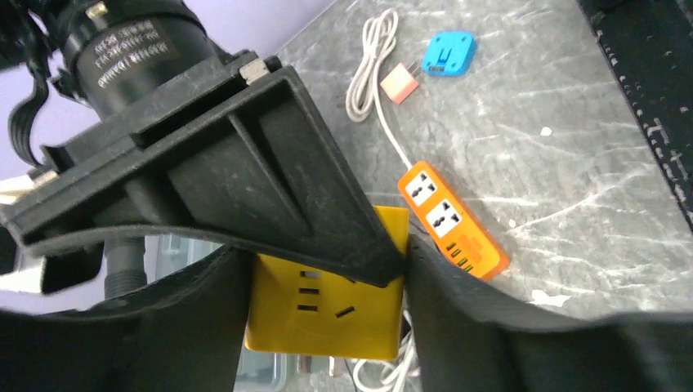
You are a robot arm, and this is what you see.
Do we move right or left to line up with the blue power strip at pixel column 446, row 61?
right
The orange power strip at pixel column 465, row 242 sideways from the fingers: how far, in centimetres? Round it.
14 centimetres to the right
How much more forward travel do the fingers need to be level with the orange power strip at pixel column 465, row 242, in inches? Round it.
5 inches
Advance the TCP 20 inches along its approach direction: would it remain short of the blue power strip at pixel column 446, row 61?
no
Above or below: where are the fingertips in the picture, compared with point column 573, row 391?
above
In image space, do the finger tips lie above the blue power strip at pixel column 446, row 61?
no
